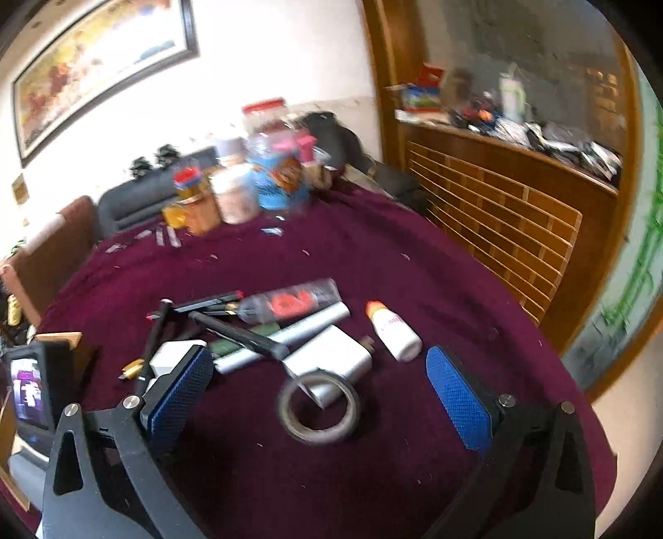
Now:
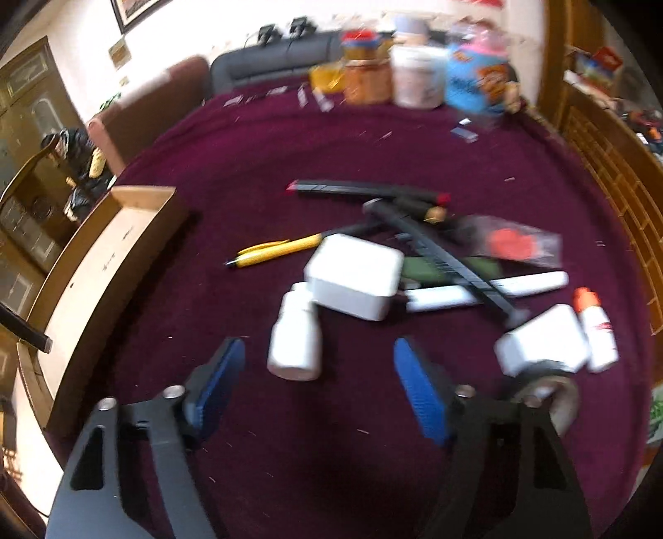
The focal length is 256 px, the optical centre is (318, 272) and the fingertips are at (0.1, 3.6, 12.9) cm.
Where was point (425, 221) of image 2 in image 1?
[228, 313]
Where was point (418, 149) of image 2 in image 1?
[235, 260]
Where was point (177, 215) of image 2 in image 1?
[86, 352]
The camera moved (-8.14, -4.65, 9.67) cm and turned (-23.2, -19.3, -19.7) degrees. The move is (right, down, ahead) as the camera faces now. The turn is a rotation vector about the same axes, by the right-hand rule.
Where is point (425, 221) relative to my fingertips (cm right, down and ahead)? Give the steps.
Same point in image 1: (228, 313)
Lens distortion: too large to triangulate
Depth: about 18.0 cm
Right of the camera: about 8.1 cm
Down from the camera: about -3.9 cm
From the fingertips = (right, down, depth) - fingertips = (8.1, -3.9, 18.0) - (0.1, 3.6, 12.9) = (8.0, -7.5, 5.1) cm
Between the fingers? no
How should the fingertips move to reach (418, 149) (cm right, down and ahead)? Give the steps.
Same point in image 1: (235, 260)
Lens distortion: too large to triangulate
Depth: about 25.9 cm
Right of the camera: about 11.8 cm
Down from the camera: about -14.5 cm
From the fingertips = (right, down, depth) - fingertips = (11.8, -14.5, 25.9) - (0.1, 3.6, 12.9) = (11.7, -18.1, 13.0) cm
Between the fingers? no
